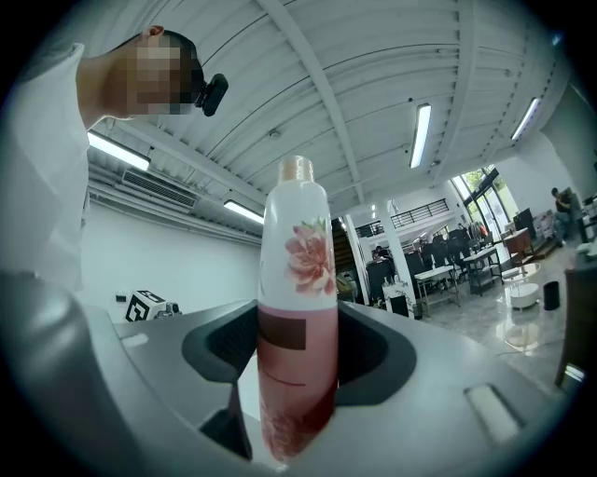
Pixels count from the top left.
Depth order question: does the surface at (428, 246) come after the surface at (365, 157) going away from the camera?
a: Yes
b: No

a

What's the z-distance of the surface at (387, 156) from the camera?
a: 1.03 m
b: 0.51 m
c: 2.06 m

c

If you measured from the camera, would the surface at (377, 197) or the surface at (213, 198) be closer?
a: the surface at (213, 198)
b: the surface at (377, 197)

a

Tell me the distance between the camera and the surface at (186, 269).
a: 3.96 m
b: 1.45 m
c: 2.39 m
d: 0.88 m

c

Checking: how far is the surface at (428, 246) from the surface at (377, 197)?
a: 1.77 m
b: 3.47 m

a

How far into the scene is the surface at (342, 180), counting from the camera?
a: 2.62 m
b: 1.28 m

a

